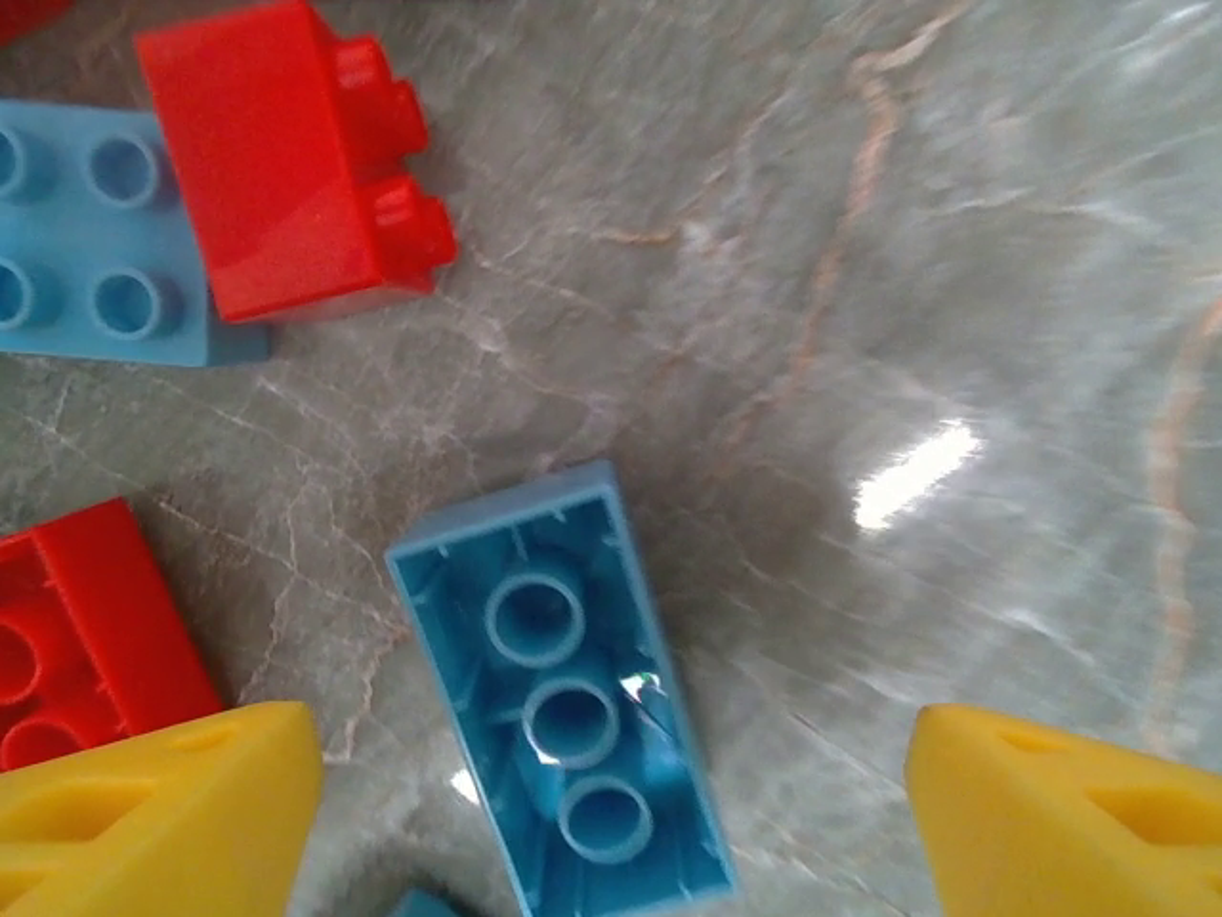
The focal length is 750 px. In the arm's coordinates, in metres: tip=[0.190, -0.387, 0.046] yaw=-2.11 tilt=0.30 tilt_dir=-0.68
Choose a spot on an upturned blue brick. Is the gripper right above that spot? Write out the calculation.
Upturned blue brick: at (562, 715)
Where the gripper would land: (607, 678)
Error right in the image ≈ -0.007 m
Error up in the image ≈ -0.006 m
Image right, in the arm's axes = (cos(yaw), sin(yaw)) = (cos(-2.11), sin(-2.11)) = (-0.513, -0.858)
Image up, in the arm's axes = (-sin(yaw), cos(yaw)) = (0.858, -0.513)
Move = error right · image right + error up · image up = -0.007 · (-0.513, -0.858) + (-0.006) · (0.858, -0.513) = (-0.002, 0.009) m
Goal = tip + move = (0.190, -0.387) + (-0.002, 0.009) = (0.188, -0.378) m
Length of the move = √((-0.002)² + 0.009²) = 0.009 m
Lined up (within 0.02 m)? 0.009 < 0.02, so yes
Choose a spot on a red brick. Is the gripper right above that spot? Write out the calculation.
Red brick: at (84, 640)
Where the gripper would land: (607, 678)
Error right in the image ≈ -0.071 m
Error up in the image ≈ 0.010 m
Image right, in the arm's axes = (cos(yaw), sin(yaw)) = (cos(-2.11), sin(-2.11)) = (-0.513, -0.858)
Image up, in the arm's axes = (-sin(yaw), cos(yaw)) = (0.858, -0.513)
Move = error right · image right + error up · image up = -0.071 · (-0.513, -0.858) + 0.010 · (0.858, -0.513) = (0.045, 0.056) m
Goal = tip + move = (0.190, -0.387) + (0.045, 0.056) = (0.235, -0.331) m
Length of the move = √(0.045² + 0.056²) = 0.072 m
Lined up (within 0.02 m)? 0.072 ≥ 0.02, so no
